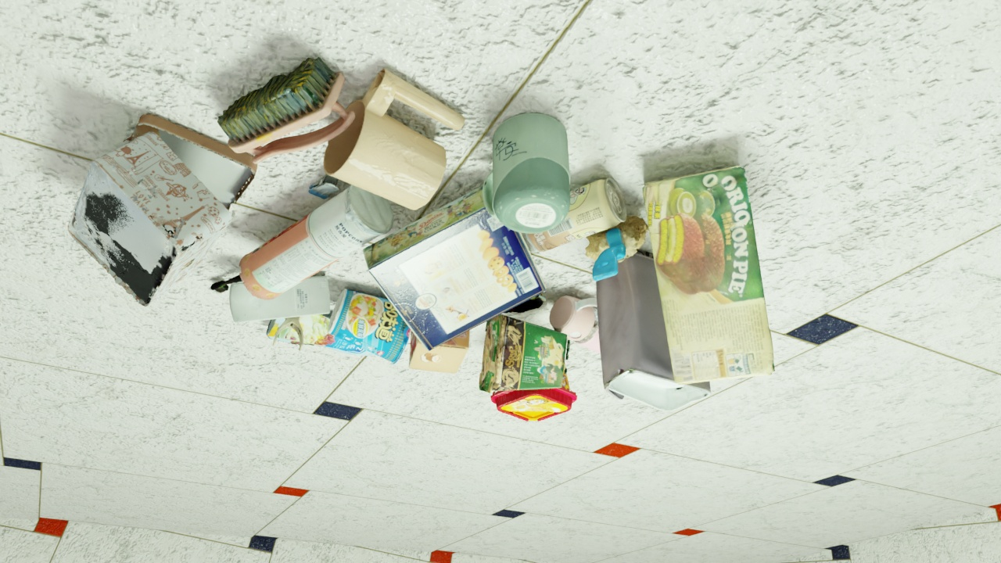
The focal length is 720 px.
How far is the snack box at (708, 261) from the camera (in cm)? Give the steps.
Edge pixels: (694, 174), (726, 378)
Physical span ≈ 23.9 cm
Span in the image = √((726 − 694)² + (378 − 174)²) = 206 px
Depth = focal length × physical span / span in the image = 720 × 23.9 / 206 = 83.5 cm
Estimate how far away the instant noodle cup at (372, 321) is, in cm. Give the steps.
Edge pixels: (331, 318), (409, 337)
Physical span ≈ 12.0 cm
Span in the image = √((409 − 331)² + (337 − 318)²) = 80 px
Depth = focal length × physical span / span in the image = 720 × 12.0 / 80 = 108.0 cm
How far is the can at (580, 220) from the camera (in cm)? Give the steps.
Edge pixels: (524, 236), (624, 201)
Physical span ≈ 12.7 cm
Span in the image = √((624 − 524)² + (236 − 201)²) = 106 px
Depth = focal length × physical span / span in the image = 720 × 12.7 / 106 = 86.3 cm
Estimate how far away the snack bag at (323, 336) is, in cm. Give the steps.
Edge pixels: (267, 329), (365, 339)
Physical span ≈ 15.8 cm
Span in the image = √((365 − 267)² + (339 − 329)²) = 99 px
Depth = focal length × physical span / span in the image = 720 × 15.8 / 99 = 114.9 cm
